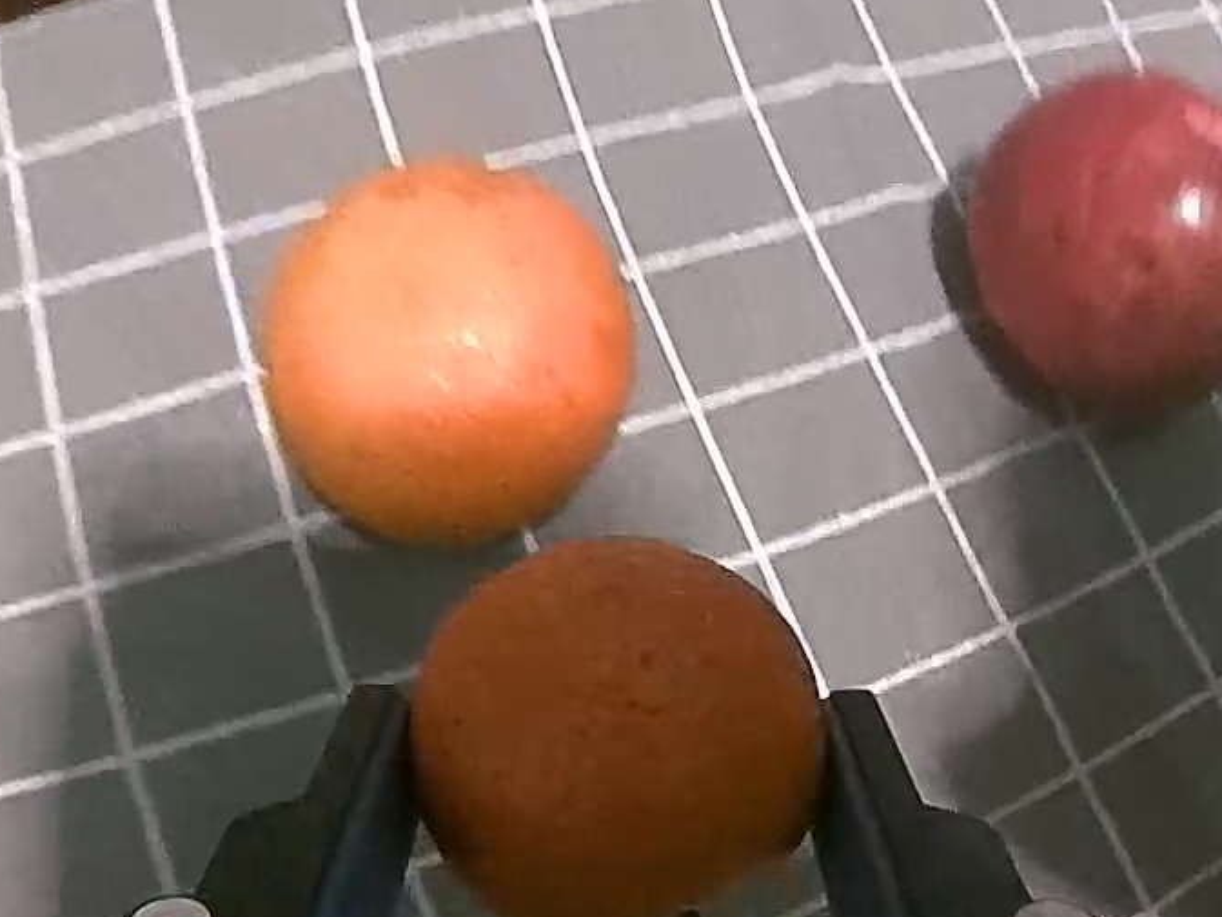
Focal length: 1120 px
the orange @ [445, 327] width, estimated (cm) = 5.9
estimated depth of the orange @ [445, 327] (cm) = 16.5
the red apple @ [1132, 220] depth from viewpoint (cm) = 18.7
